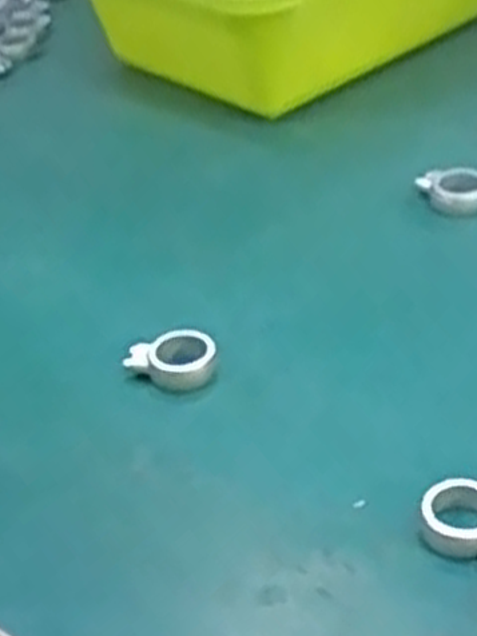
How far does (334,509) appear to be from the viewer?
0.341 metres

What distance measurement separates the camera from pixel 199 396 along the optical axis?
15.49 inches

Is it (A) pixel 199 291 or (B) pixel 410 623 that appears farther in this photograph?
(A) pixel 199 291

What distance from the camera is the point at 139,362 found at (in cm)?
40.3

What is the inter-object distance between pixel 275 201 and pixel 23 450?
192 mm

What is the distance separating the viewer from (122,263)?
46.7cm

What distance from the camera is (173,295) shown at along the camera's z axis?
0.443 meters

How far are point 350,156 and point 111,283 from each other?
6.20 inches

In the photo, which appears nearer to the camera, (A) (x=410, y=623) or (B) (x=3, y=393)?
(A) (x=410, y=623)

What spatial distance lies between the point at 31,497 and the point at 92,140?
0.276 meters

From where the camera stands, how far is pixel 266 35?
53.6 cm

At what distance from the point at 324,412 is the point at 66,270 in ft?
0.480

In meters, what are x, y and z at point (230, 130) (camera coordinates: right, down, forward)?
(-0.004, -0.098, 0.575)

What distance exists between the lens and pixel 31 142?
1.939 feet

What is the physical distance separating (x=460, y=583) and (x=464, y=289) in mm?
160

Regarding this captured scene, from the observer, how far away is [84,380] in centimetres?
40.4

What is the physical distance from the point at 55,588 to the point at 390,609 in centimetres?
10.4

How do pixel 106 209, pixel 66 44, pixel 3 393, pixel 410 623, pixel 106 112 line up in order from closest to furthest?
pixel 410 623 < pixel 3 393 < pixel 106 209 < pixel 106 112 < pixel 66 44

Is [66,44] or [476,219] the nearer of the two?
[476,219]

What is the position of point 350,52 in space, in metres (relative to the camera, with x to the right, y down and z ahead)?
(0.059, -0.139, 0.585)

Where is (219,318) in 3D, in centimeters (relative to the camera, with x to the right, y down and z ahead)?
(-0.8, 0.1, 42.9)

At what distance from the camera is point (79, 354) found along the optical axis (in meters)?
0.416

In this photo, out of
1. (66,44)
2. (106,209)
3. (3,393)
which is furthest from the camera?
(66,44)
